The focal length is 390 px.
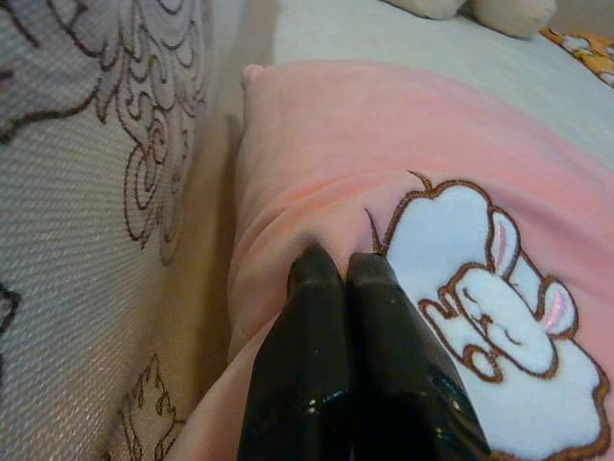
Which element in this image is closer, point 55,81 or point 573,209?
point 55,81

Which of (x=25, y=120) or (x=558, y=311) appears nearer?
(x=25, y=120)

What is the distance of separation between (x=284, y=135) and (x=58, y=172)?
0.13m

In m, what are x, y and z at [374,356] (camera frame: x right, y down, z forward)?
(0.011, 0.020, 0.063)

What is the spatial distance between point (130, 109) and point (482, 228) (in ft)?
0.39

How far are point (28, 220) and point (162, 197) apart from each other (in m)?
0.08

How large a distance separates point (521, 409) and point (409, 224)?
0.182 ft

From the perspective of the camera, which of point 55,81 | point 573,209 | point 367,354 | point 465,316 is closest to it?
point 367,354

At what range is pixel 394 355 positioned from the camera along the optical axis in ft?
0.20

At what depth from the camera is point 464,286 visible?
4.67 inches

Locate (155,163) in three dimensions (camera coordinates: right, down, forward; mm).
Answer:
(-58, -26, 150)

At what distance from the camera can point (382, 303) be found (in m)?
0.07

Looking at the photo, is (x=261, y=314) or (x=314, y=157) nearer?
(x=261, y=314)

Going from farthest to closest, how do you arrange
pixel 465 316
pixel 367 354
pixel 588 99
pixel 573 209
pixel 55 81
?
1. pixel 588 99
2. pixel 573 209
3. pixel 465 316
4. pixel 55 81
5. pixel 367 354

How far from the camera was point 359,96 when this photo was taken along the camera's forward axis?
0.23m

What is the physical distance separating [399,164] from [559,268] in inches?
2.73

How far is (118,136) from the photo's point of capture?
11.9cm

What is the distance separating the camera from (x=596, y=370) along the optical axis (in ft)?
0.36

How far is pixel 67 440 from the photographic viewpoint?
11.1cm

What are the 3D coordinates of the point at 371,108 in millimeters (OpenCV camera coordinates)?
(35, -69, 218)

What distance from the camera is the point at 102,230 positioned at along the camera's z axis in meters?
0.11

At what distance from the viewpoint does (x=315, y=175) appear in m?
0.15

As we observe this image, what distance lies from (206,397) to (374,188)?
75mm
